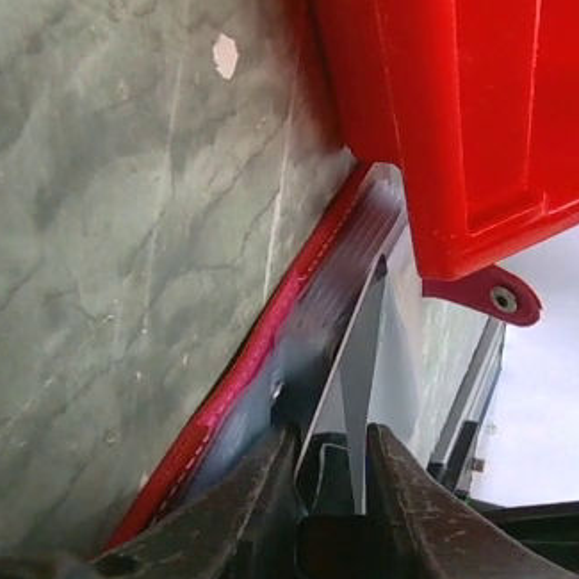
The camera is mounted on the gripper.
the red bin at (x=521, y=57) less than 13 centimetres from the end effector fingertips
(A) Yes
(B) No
(A) Yes
